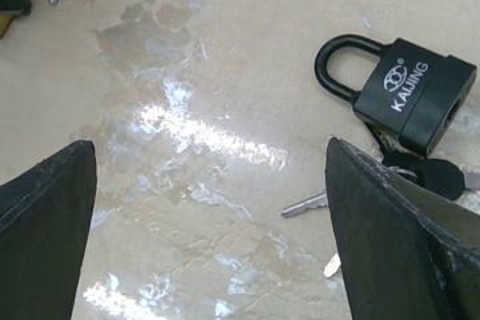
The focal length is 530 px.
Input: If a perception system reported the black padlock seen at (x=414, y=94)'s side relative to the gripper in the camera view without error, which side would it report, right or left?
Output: right
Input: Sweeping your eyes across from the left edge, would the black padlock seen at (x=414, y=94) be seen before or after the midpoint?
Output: after
